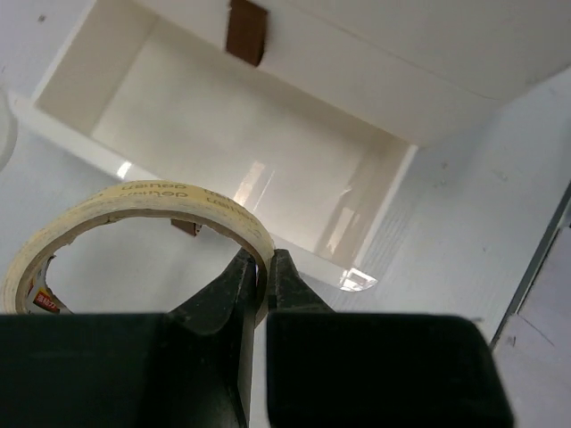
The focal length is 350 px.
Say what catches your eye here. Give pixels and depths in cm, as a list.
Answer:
- cream tape roll (134,207): 11.9 cm

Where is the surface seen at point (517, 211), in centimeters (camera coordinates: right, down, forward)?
(21.1, -0.5, 30.6)

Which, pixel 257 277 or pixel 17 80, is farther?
pixel 17 80

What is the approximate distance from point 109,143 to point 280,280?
25.6 centimetres

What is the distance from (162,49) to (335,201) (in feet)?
0.659

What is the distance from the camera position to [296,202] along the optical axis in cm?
30.0

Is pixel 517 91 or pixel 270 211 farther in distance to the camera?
pixel 270 211

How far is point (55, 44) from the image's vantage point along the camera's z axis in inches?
11.94

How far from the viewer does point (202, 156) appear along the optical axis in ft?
0.984

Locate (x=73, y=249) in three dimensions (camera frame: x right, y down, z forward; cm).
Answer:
(-17.2, 2.7, 29.1)

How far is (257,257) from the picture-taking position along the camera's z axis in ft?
0.420

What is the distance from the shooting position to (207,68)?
0.305 metres

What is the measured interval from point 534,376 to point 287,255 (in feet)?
0.975

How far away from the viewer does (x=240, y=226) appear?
0.415 feet

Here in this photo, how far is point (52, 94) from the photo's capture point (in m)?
0.235

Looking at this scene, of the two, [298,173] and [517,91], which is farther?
[298,173]

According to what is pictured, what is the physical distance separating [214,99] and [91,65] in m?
0.096

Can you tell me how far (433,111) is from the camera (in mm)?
186
